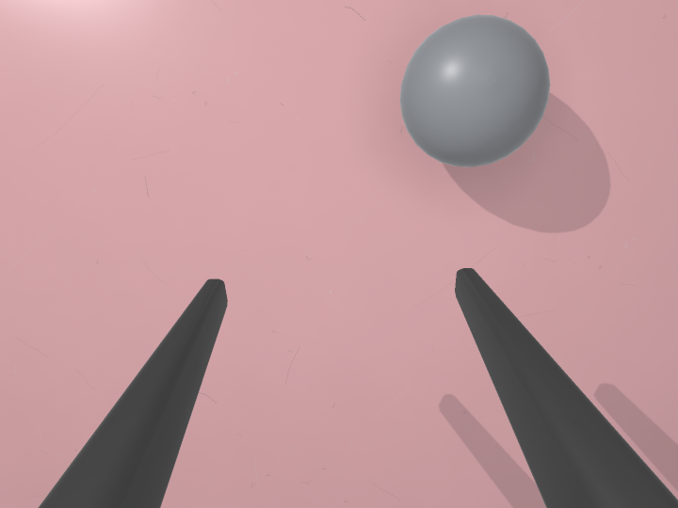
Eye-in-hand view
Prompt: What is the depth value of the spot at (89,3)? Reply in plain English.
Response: Roughly 244 mm.

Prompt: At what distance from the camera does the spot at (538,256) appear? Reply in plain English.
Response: Roughly 253 mm from the viewpoint.

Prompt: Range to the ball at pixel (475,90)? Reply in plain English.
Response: I'd estimate 178 mm.

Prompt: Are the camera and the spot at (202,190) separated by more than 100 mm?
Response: yep

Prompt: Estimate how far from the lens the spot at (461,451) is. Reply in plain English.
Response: 276 mm.

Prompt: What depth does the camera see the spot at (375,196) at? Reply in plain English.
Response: Close to 253 mm.

